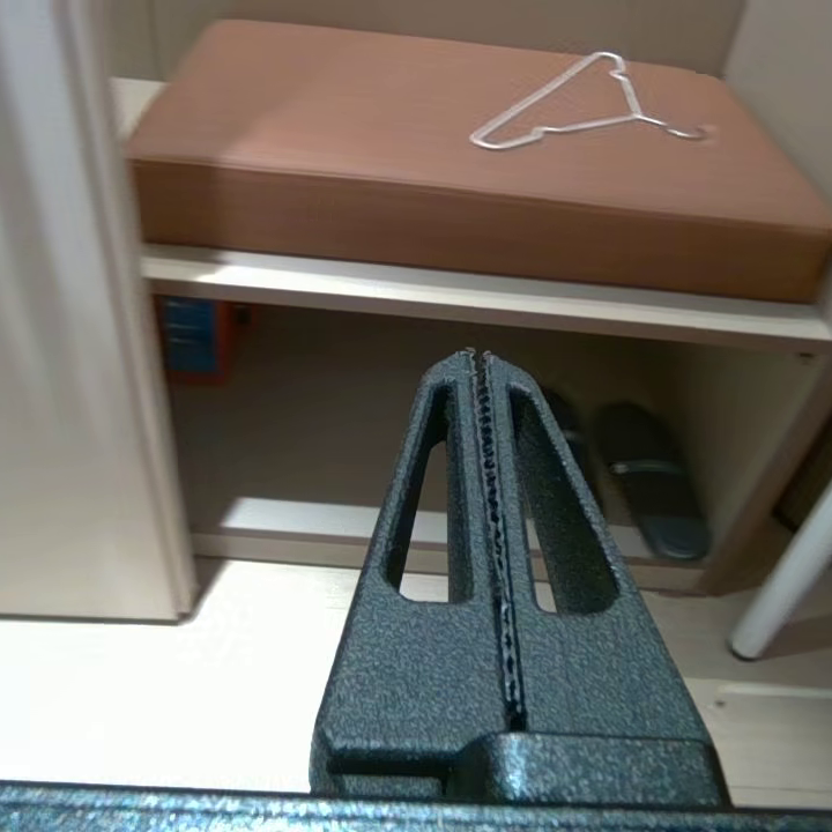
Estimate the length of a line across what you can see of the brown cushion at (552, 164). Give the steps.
Physical span ≈ 65.1 cm
Edges: (138, 125), (814, 189)
Apparent span = √((814 − 138)² + (189 − 125)²) = 679 px
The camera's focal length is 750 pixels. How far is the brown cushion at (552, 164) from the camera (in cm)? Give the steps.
Depth = focal length × physical span ÷ apparent span = 750 × 65.1 ÷ 679 = 71.9 cm
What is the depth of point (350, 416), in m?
1.078
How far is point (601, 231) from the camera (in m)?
0.688
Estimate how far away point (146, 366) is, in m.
0.643
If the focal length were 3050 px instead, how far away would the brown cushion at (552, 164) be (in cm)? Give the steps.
Depth = focal length × physical span ÷ apparent span = 3050 × 65.1 ÷ 679 = 292.4 cm
